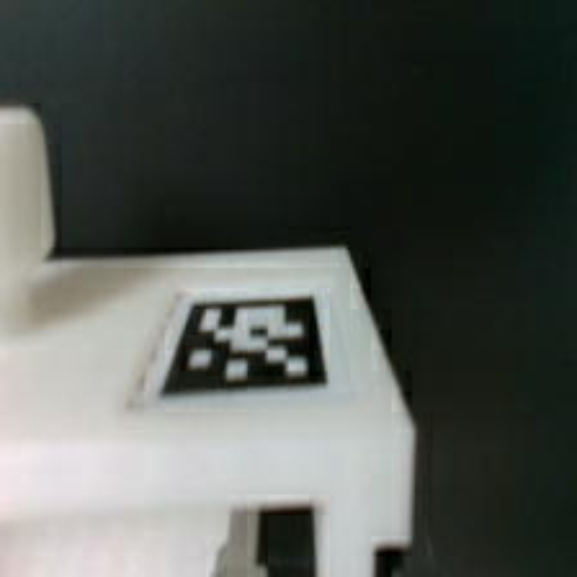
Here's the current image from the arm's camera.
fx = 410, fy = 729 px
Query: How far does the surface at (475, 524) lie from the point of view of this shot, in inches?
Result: 4.5 in
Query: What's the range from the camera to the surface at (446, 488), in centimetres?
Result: 11.1 cm
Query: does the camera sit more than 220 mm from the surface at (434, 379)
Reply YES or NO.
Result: NO
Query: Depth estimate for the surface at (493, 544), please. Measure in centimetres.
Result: 11.5 cm
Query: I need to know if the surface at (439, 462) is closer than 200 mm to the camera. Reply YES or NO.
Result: YES
